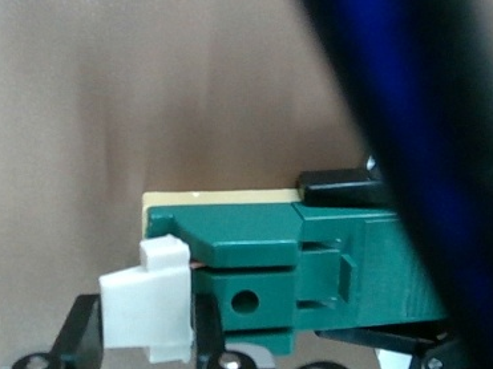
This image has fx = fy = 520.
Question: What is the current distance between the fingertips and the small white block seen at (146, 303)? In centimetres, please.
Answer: 1.5 centimetres

